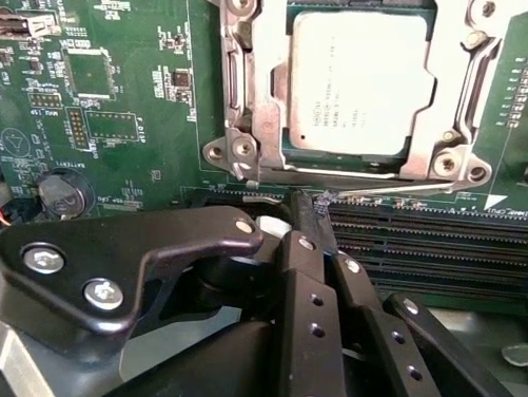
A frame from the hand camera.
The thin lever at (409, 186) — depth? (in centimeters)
roughly 14.6 centimeters
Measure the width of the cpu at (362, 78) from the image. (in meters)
roughly 0.044 meters
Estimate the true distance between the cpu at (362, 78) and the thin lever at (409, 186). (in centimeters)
roughly 4.1 centimeters
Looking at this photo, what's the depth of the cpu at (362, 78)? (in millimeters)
roughly 128 millimeters
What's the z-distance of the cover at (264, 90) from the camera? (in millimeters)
roughly 135 millimeters
